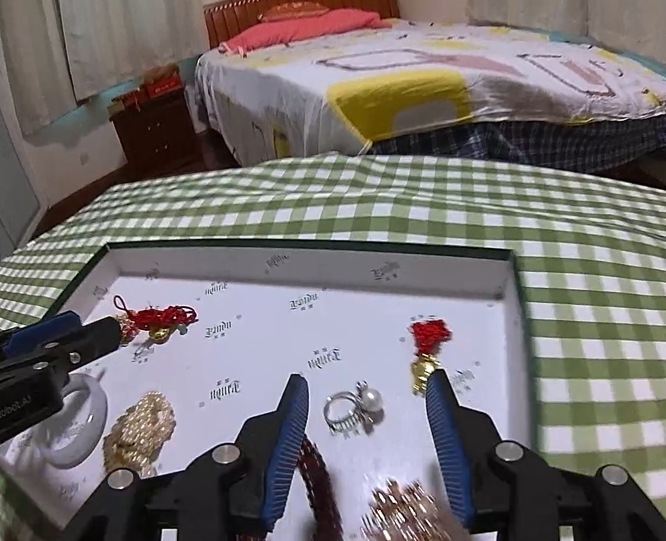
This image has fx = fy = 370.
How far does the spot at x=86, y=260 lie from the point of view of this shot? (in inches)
14 inches
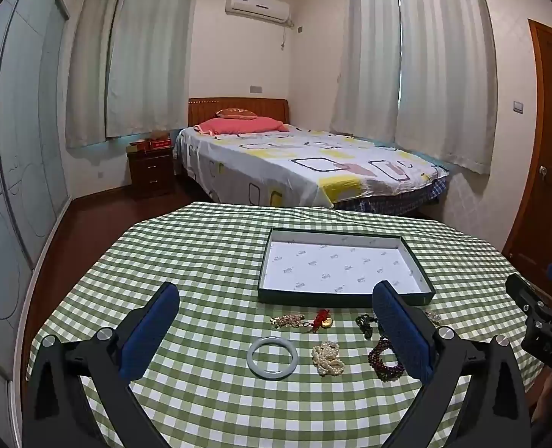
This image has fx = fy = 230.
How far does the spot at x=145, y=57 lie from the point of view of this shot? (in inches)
65 inches
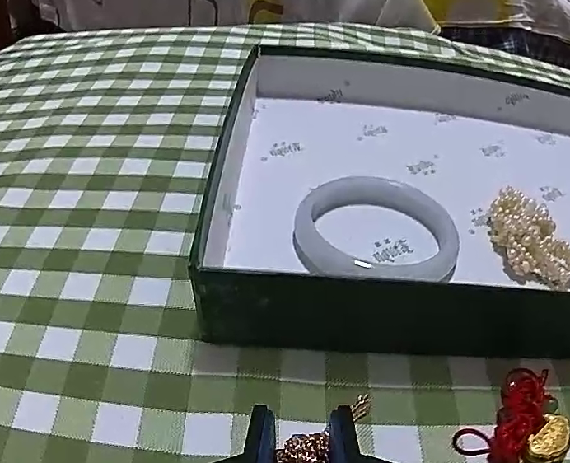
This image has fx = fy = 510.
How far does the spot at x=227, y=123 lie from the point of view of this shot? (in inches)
9 inches
